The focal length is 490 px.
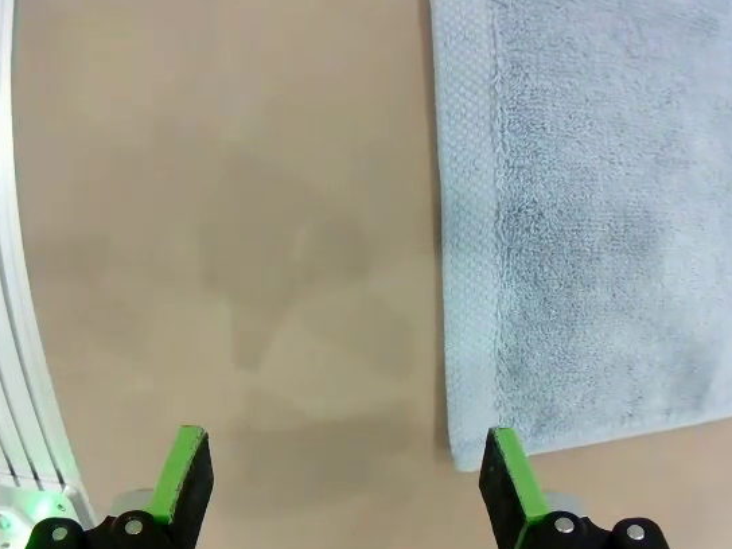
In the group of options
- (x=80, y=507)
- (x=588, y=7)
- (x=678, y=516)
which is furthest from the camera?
(x=80, y=507)

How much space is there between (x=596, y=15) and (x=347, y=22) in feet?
0.282

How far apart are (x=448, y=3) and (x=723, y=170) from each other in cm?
12.3

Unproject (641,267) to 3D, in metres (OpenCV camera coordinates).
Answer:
(0.102, -0.004, 0.161)

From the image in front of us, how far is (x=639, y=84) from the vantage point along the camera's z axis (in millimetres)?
145

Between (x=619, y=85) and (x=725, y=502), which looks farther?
(x=725, y=502)

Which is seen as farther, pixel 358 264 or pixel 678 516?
pixel 678 516

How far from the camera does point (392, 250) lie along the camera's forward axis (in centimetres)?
15.8

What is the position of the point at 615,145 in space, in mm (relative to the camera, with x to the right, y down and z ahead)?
(87, -45, 151)

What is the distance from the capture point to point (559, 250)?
0.159 meters

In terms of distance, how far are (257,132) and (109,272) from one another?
72mm

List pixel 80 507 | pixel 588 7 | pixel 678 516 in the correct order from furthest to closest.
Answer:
pixel 80 507, pixel 678 516, pixel 588 7

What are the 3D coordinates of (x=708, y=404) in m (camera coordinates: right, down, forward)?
(0.157, 0.057, 0.177)

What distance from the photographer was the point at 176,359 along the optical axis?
0.165 m

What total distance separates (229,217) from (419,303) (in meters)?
0.069

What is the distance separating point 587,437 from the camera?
17.8 centimetres

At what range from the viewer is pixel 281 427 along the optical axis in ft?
0.567

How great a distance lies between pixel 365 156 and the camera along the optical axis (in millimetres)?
150

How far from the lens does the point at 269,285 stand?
160 millimetres

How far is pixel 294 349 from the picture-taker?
0.165 m

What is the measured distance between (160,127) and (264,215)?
46 mm

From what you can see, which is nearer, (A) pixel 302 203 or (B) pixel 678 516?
(A) pixel 302 203

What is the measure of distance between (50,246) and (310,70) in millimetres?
112
